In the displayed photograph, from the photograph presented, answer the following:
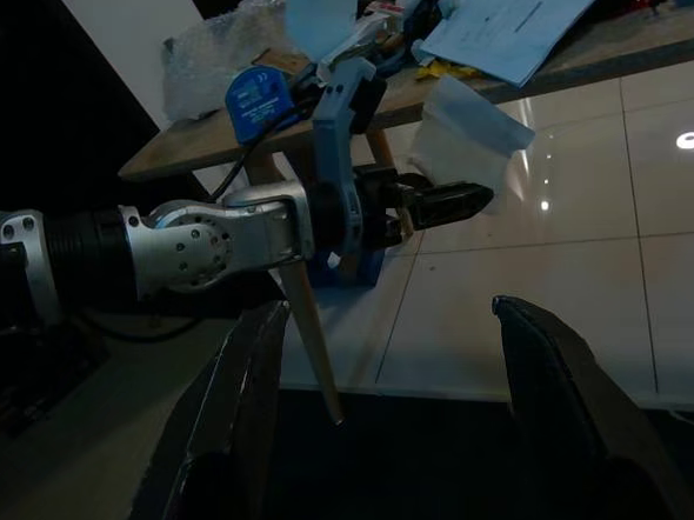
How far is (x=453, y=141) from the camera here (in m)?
0.390

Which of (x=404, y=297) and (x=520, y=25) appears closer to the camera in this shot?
(x=520, y=25)

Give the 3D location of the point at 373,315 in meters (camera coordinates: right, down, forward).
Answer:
(0.067, 0.141, 1.215)

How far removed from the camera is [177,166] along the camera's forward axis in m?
0.650

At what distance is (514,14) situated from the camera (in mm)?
404

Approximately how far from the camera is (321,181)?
0.325 m

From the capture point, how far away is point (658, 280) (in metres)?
0.950

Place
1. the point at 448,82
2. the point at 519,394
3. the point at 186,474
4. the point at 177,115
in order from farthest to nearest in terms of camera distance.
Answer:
the point at 177,115 > the point at 448,82 > the point at 519,394 > the point at 186,474

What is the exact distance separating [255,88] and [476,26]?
0.255 metres

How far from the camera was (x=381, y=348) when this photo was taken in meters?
1.128

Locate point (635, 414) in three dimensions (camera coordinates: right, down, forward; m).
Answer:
(0.044, 0.024, 0.072)

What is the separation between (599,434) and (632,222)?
1.180 m

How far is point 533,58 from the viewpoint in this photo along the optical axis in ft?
1.207

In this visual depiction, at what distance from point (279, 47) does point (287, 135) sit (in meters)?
0.277

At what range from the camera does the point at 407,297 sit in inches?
47.58

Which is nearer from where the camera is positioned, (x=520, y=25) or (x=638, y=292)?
(x=520, y=25)

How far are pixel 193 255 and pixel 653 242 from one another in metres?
1.053

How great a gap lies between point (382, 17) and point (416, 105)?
0.139 meters

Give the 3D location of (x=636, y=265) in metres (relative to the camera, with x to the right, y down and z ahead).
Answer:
(0.615, 0.011, 0.993)

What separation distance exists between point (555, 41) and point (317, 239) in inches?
9.67

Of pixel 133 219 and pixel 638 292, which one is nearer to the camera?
pixel 133 219

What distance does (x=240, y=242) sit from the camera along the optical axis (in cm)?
28.8

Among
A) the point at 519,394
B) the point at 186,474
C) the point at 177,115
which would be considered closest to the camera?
the point at 186,474
